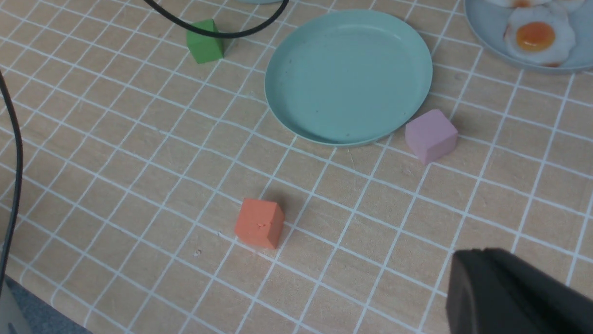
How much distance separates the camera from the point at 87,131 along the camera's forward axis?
0.549 m

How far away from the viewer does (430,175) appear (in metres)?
0.436

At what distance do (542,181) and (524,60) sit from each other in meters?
0.139

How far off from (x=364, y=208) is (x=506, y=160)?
0.146m

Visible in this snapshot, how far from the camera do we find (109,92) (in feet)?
1.876

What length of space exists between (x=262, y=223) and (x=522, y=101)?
0.295 m

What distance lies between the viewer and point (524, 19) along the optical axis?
1.591ft

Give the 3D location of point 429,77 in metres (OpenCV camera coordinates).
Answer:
(0.141, -0.094, 0.464)

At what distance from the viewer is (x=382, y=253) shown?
41.0cm

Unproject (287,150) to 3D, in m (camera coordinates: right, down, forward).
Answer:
(-0.010, -0.018, 0.482)

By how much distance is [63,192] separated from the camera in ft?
1.685

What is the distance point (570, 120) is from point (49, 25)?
68.9cm

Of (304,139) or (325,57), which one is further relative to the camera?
(325,57)

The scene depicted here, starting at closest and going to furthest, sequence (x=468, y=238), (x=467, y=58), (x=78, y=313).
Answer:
(x=468, y=238)
(x=78, y=313)
(x=467, y=58)

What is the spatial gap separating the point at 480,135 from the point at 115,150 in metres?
0.409

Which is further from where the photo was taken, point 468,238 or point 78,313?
point 78,313

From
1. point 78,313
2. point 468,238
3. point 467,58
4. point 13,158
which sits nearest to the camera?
point 468,238

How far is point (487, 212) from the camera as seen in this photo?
1.341 ft

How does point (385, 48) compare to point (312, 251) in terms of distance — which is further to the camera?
point (385, 48)

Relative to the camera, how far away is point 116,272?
455 millimetres

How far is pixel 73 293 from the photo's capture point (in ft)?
1.484

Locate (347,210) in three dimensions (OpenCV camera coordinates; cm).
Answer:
(5.1, 4.4, 43.6)

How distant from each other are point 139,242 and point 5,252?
13.6 centimetres
